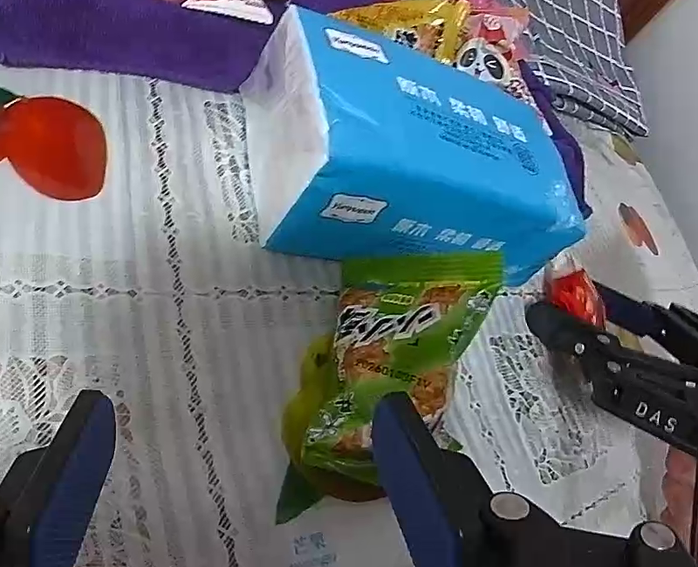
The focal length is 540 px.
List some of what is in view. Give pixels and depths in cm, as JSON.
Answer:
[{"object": "blue tissue pack", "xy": [418, 146], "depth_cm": 18.7}, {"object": "green snack packet", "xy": [385, 357], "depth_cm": 16.1}, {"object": "purple towel", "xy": [97, 7], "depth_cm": 17.4}, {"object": "red packet", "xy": [576, 290], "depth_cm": 27.4}]

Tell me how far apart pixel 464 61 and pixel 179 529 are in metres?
0.278

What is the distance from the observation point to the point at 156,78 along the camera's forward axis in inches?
8.39

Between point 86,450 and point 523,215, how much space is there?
0.190 metres

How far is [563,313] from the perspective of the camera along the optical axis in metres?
0.260

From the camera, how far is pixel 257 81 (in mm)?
217

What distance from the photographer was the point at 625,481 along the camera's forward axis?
26.2cm

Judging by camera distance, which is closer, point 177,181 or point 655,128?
point 177,181

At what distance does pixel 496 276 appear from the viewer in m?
0.155

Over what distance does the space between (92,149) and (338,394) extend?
0.412ft

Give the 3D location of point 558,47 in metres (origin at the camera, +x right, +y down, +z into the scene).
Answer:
(0.227, -0.235, 0.487)

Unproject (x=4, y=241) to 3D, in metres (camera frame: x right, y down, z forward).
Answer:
(-0.107, -0.013, 0.144)

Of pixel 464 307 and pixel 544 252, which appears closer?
pixel 464 307

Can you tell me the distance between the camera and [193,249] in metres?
0.184

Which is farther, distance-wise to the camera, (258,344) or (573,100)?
(573,100)

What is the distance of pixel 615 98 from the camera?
536mm

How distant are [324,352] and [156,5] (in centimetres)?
15.3

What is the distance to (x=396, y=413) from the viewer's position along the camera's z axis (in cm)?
10.7
